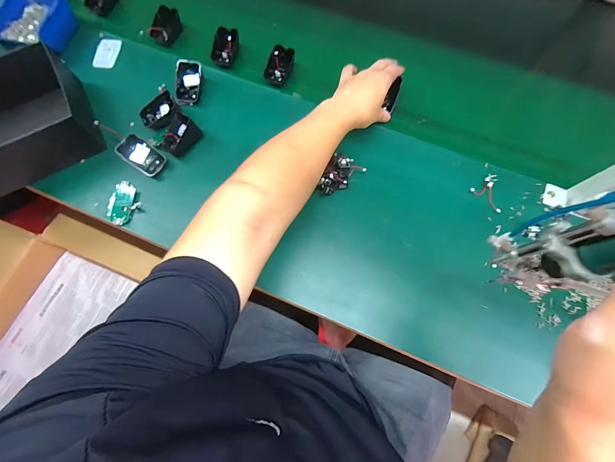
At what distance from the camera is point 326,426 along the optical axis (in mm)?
372

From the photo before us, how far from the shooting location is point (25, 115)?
1.709 feet

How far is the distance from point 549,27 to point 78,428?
1.235m

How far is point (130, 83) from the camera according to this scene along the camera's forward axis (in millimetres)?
569

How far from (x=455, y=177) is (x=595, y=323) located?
0.361 meters

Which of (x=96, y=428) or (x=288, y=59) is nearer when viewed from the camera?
(x=96, y=428)

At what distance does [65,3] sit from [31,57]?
0.126 metres

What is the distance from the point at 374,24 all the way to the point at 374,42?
0.057 meters

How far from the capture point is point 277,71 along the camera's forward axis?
55.5 cm

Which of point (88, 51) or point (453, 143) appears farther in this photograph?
point (453, 143)

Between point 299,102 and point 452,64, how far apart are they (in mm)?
786

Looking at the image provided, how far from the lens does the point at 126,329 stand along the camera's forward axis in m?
0.213

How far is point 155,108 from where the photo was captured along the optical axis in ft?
1.707

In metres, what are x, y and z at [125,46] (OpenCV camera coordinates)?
(-0.366, -0.369, 0.581)

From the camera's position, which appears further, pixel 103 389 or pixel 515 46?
pixel 515 46

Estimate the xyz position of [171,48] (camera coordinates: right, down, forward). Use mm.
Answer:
(-280, -375, 598)

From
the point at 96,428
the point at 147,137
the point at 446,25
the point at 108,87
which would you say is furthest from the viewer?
the point at 446,25

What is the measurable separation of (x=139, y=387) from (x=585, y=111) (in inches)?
46.15

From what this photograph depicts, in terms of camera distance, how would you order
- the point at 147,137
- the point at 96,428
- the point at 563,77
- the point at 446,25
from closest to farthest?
the point at 96,428
the point at 147,137
the point at 563,77
the point at 446,25

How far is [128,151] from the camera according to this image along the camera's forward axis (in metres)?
0.484

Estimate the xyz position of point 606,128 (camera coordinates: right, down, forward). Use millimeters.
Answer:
(818, -280, 794)

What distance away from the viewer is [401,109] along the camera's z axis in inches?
46.77

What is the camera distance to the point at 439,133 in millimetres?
1183
